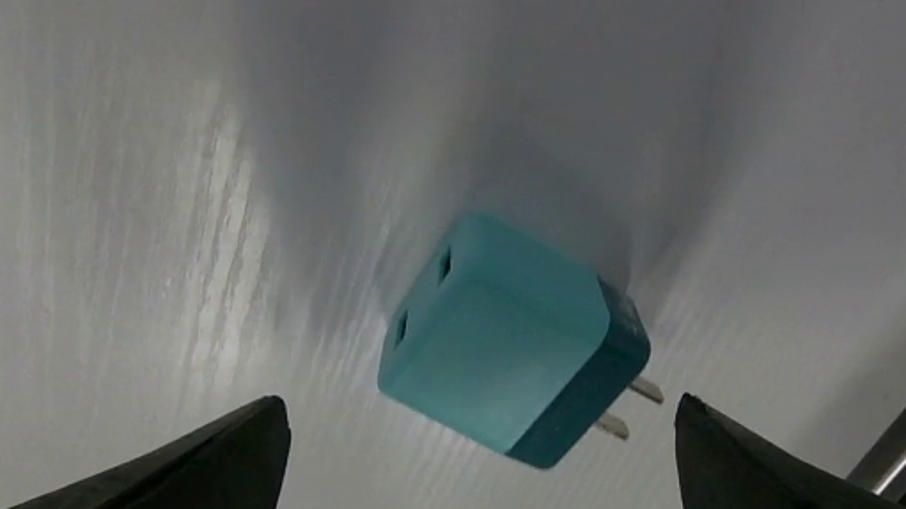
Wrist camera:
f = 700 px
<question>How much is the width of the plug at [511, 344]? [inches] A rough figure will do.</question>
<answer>Something like 2 inches.</answer>
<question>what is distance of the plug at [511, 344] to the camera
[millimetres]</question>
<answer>I'd estimate 134 millimetres.</answer>
